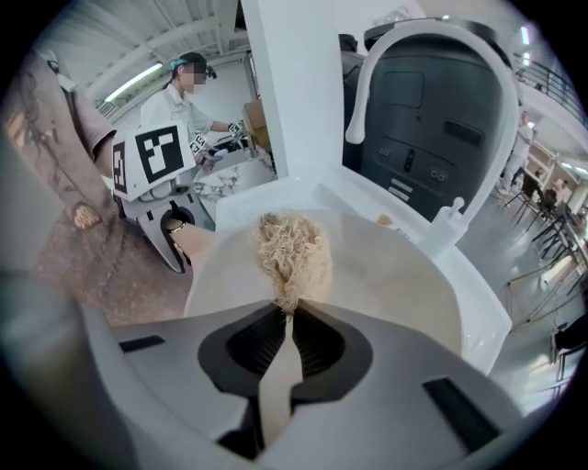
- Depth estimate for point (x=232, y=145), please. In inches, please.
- approx. 46 in
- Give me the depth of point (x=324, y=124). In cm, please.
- approx. 40 cm
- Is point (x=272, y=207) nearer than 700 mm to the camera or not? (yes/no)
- yes
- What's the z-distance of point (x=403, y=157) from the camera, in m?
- approx. 0.40 m
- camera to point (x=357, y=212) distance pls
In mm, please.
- approx. 339 mm
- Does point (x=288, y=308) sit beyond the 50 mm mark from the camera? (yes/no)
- yes
